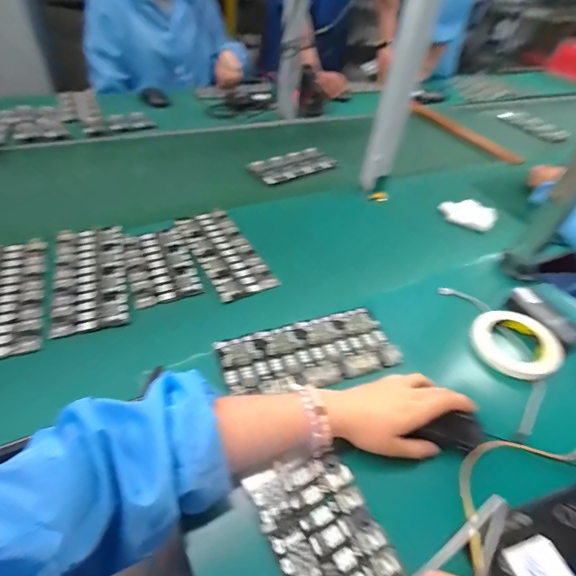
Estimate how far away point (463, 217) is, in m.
0.78
